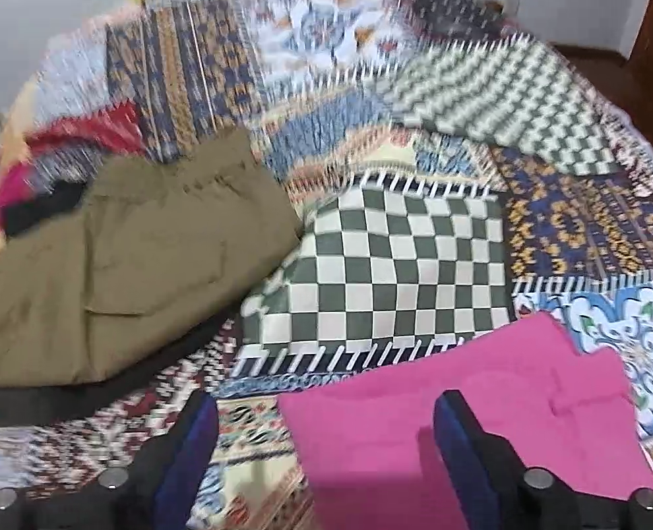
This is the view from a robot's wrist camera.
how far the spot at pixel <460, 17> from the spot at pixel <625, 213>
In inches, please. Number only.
12.7

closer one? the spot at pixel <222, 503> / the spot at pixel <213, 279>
spot at pixel <222, 503>

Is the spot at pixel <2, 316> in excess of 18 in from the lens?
No

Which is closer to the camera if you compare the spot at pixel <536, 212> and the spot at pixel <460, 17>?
spot at pixel <536, 212>

